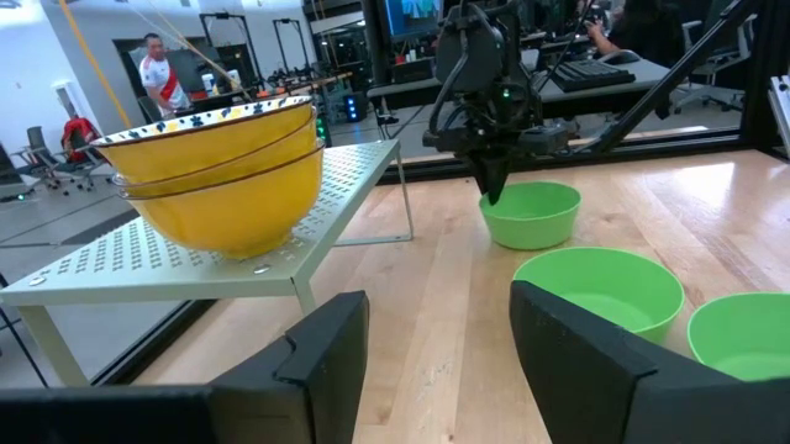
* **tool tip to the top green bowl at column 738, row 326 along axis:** 131 mm.
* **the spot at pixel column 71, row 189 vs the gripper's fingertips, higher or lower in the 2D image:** Higher.
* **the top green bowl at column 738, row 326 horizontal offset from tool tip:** 218 mm right.
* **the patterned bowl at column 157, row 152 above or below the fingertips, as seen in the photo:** Above.
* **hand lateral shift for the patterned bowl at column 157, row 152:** 121 mm left.
